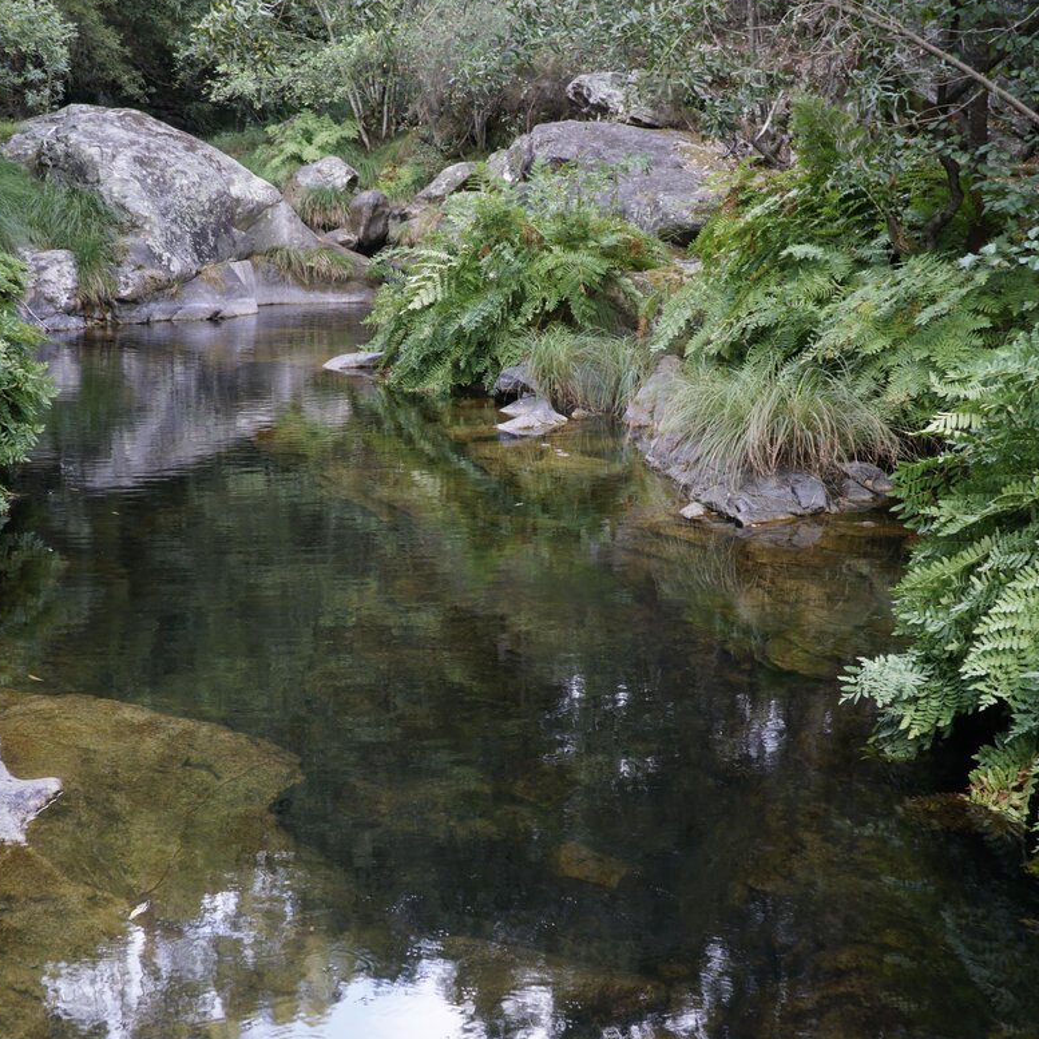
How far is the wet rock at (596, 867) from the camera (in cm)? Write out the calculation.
Opposite edges: (555, 852), (621, 881)
Real span ≈ 21.3 cm
Apparent span = √((621 − 555)² + (881 − 852)²) = 72 px
Focal length ≈ 1300 px
Distance from the camera = focal length × real span / apparent span = 1300 × 21.3 / 72 = 384.6 cm
